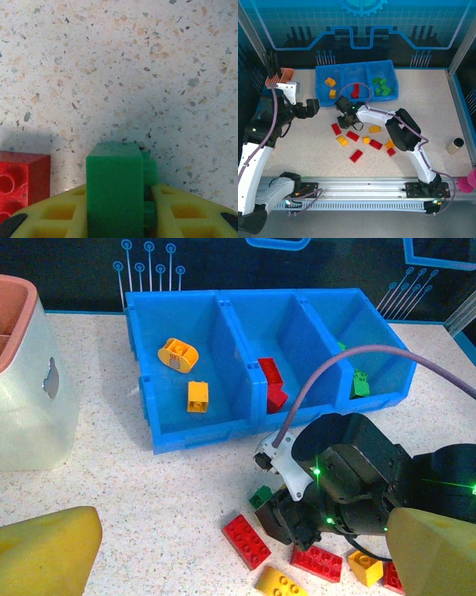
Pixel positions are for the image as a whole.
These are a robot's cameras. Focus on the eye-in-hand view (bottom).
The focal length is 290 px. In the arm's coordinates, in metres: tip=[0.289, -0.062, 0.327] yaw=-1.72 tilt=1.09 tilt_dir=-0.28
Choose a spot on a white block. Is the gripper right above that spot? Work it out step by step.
White block: pixel (30, 410)
Spot straight below the gripper: (182, 588)
Gap right in the picture ≈ -0.177 m
Gap up in the picture ≈ 0.140 m
Picture right, in the arm's axes = (cos(yaw), sin(yaw)) = (cos(-1.72), sin(-1.72)) = (-0.149, -0.989)
Picture up, in the arm's axes = (-sin(yaw), cos(yaw)) = (0.989, -0.149)
Move = gap right × picture right + gap up × picture up = -0.177 × (-0.149, -0.989) + 0.140 × (0.989, -0.149) = (0.165, 0.154) m
Goal = tip + move = (0.289, -0.062) + (0.165, 0.154) = (0.454, 0.092) m
Distance to move = √(0.165² + 0.154²) = 0.226 m
Lined up (within 0.02 m)? 0.226 ≥ 0.02, so no
